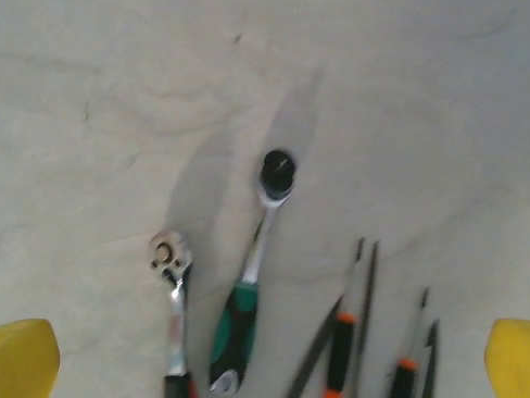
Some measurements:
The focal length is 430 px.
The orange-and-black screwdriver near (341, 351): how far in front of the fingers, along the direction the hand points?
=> 12.5 centimetres
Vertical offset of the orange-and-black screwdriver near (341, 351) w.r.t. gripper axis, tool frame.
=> down 14.0 centimetres
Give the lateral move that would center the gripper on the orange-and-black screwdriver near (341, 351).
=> right 4.5 centimetres
